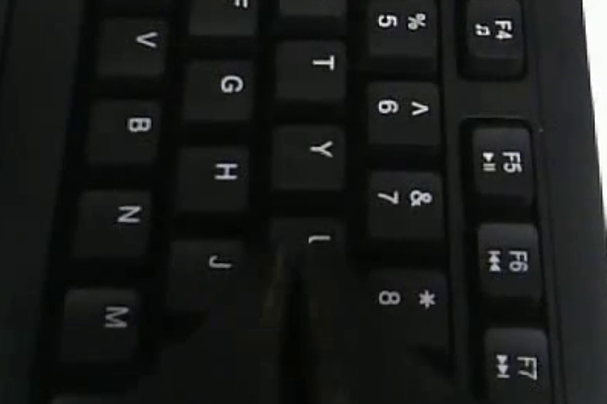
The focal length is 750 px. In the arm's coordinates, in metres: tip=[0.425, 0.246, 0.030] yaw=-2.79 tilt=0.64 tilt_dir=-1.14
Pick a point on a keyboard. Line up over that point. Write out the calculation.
Keyboard: pixel (245, 20)
Where the gripper would land: (295, 339)
Offset right in the image ≈ -0.012 m
Offset up in the image ≈ 0.065 m
Image right, in the arm's axes = (cos(yaw), sin(yaw)) = (cos(-2.79), sin(-2.79)) = (-0.939, -0.344)
Image up, in the arm's axes = (-sin(yaw), cos(yaw)) = (0.344, -0.939)
Move = offset right · image right + offset up · image up = -0.012 · (-0.939, -0.344) + 0.065 · (0.344, -0.939) = (0.034, -0.057) m
New position = tip + move = (0.425, 0.246) + (0.034, -0.057) = (0.459, 0.189) m
Length of the move = √(0.034² + (-0.057)²) = 0.066 m
Lined up before moving (within 0.02 m)? 0.066 ≥ 0.02, so no
